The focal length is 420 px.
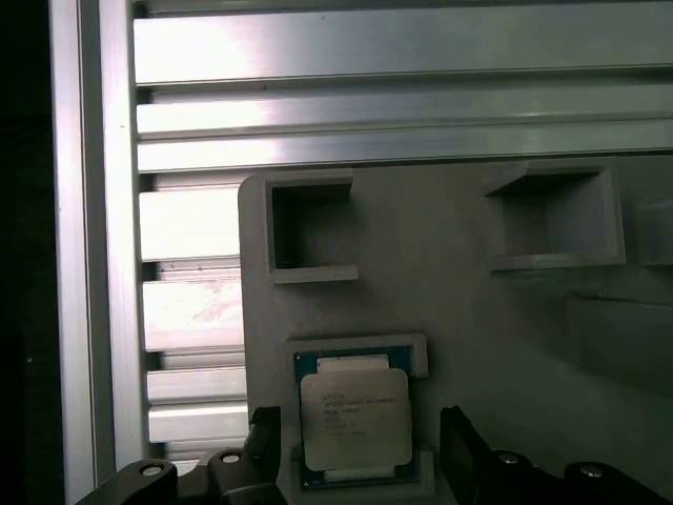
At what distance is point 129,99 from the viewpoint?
0.187m

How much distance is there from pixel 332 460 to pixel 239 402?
0.049 metres

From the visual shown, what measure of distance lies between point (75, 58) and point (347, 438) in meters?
0.203

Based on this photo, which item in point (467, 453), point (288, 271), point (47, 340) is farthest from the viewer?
point (47, 340)

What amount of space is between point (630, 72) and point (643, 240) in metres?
0.081

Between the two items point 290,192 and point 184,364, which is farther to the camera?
point 184,364

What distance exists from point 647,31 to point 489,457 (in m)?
0.209

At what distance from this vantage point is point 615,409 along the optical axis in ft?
0.596

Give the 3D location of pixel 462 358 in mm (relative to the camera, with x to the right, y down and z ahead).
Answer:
(55, 44, 180)

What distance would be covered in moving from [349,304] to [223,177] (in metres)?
0.081

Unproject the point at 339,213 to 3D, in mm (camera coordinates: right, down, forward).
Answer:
(2, -19, 182)

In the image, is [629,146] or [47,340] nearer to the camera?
[629,146]

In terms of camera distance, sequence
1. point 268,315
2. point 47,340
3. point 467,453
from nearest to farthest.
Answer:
point 467,453 → point 268,315 → point 47,340

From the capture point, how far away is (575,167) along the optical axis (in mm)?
146

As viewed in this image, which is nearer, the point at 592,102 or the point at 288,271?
the point at 288,271

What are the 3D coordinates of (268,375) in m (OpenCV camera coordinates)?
(-0.028, 0.051, 0.178)

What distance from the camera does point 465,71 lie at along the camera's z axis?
191mm

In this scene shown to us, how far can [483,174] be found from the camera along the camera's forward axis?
0.184m

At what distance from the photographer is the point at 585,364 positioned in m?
0.176

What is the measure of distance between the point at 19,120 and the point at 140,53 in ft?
3.563

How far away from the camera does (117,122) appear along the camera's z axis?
0.187 meters

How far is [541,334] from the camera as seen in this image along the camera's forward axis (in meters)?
0.182

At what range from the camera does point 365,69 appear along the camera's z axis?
19.0 cm
